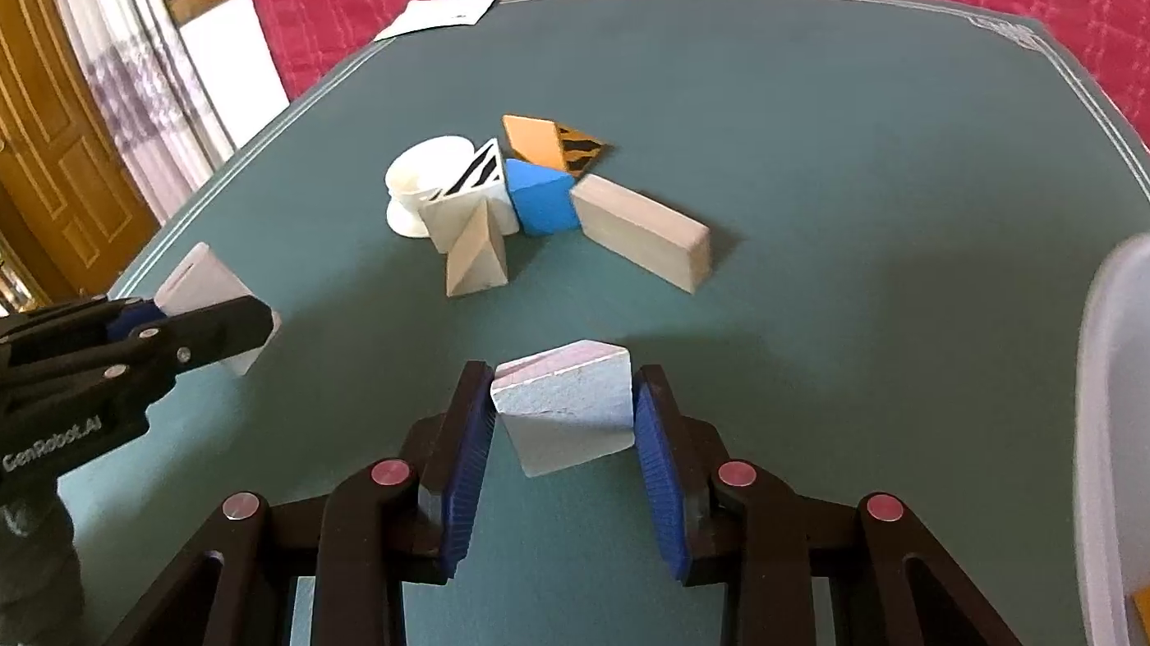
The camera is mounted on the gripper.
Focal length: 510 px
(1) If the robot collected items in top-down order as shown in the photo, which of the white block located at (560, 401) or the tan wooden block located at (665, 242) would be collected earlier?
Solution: the tan wooden block
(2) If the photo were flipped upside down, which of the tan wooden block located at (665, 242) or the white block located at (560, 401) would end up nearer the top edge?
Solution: the white block
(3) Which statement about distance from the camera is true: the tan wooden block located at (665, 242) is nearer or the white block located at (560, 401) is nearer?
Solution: the white block is nearer
